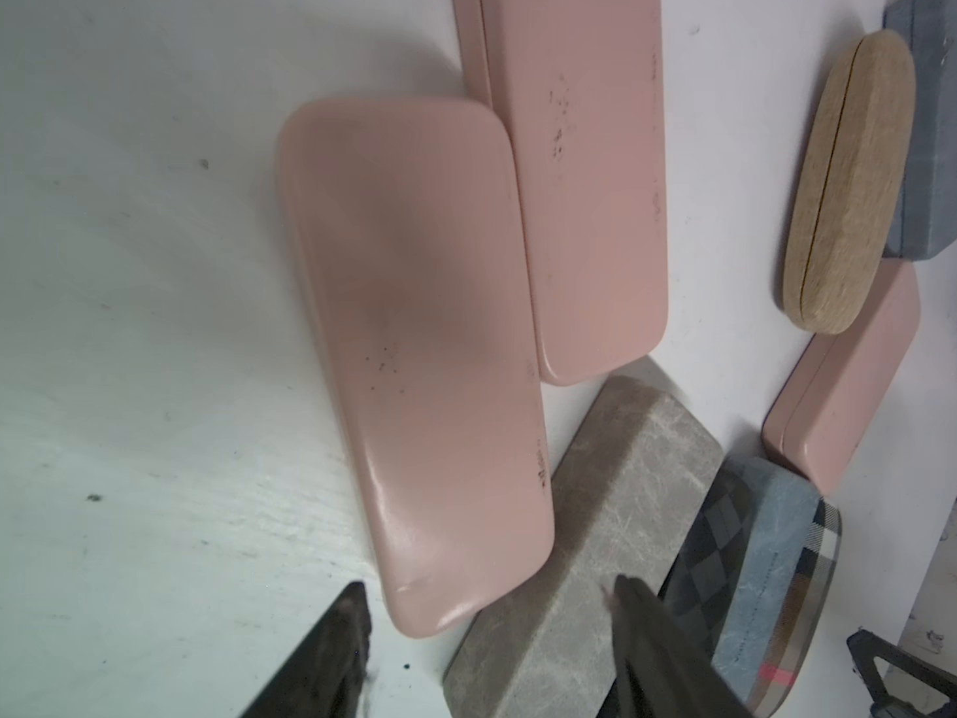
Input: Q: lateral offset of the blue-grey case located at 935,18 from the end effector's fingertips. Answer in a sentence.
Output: Taken left-right from the claw, the blue-grey case located at 935,18 is located 26.5cm to the right.
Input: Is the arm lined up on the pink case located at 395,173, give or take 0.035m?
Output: no
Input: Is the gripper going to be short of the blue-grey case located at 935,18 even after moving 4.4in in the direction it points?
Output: yes
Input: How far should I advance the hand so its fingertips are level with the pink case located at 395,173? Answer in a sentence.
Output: The approach-axis offset between the TCP and the pink case located at 395,173 is 7.0cm.
